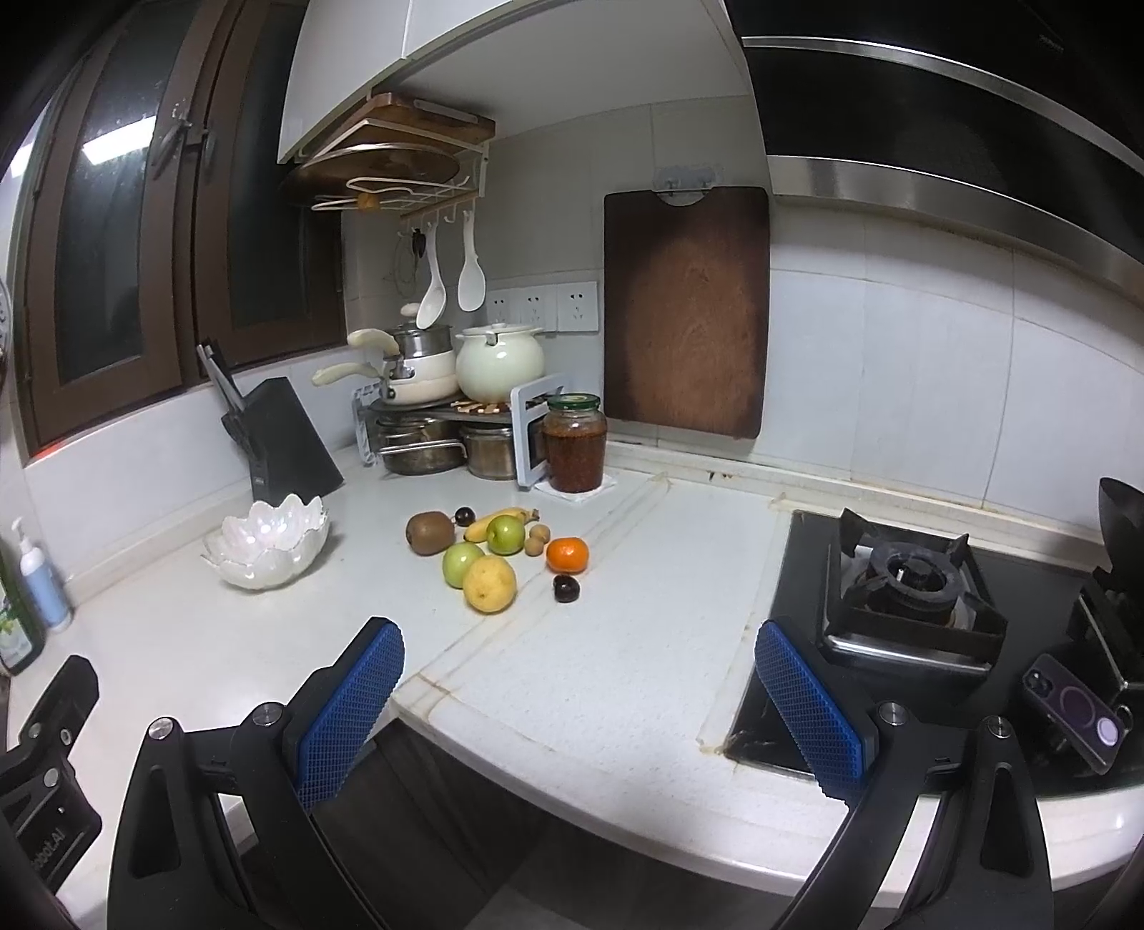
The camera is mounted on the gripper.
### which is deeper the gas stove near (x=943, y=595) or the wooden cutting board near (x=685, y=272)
The wooden cutting board.

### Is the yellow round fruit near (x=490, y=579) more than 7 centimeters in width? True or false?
false

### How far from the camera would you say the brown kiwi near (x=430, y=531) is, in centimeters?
52.3 centimeters or so.

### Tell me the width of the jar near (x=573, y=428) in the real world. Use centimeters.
9.0 centimeters

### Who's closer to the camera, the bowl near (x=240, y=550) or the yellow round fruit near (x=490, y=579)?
It looks like the yellow round fruit is nearer.

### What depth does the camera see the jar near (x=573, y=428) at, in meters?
Roughly 0.654 meters from the viewpoint.

